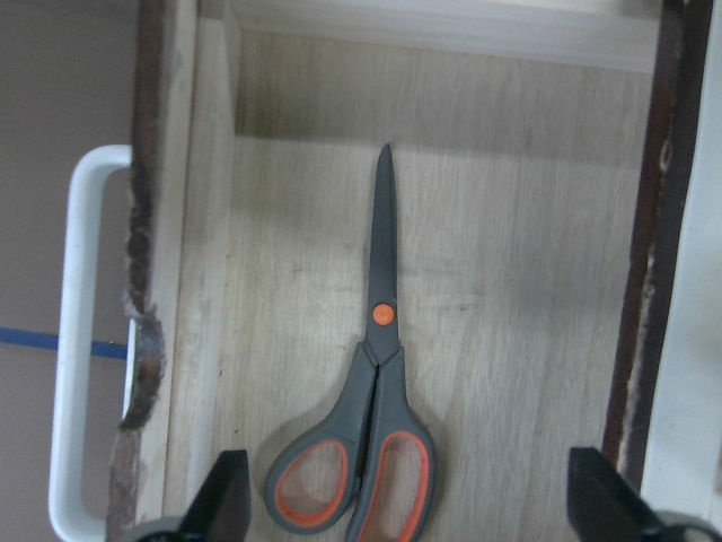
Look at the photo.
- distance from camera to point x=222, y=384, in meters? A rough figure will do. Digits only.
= 0.25
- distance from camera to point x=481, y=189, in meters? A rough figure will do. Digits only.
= 0.25
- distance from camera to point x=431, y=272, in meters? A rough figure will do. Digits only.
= 0.25
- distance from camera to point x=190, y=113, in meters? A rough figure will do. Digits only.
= 0.20
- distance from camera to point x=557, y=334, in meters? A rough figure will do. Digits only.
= 0.26
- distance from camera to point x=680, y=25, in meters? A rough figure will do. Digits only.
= 0.17
